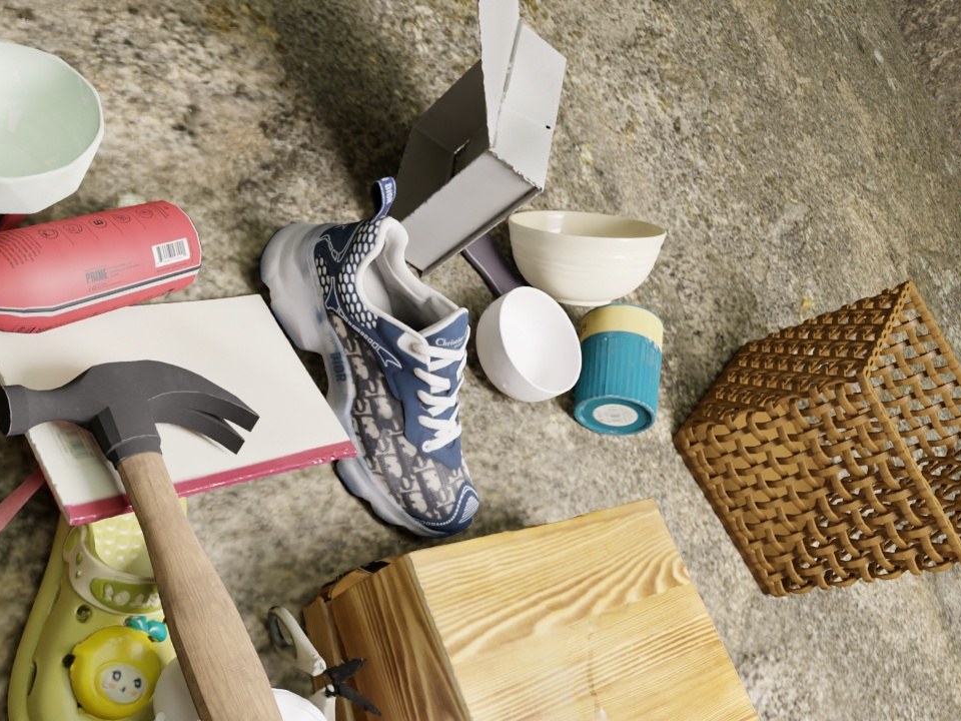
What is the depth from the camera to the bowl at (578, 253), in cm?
89.6
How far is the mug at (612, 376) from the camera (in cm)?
91.4
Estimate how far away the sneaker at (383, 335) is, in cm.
68.1
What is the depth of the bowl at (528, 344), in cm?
84.1
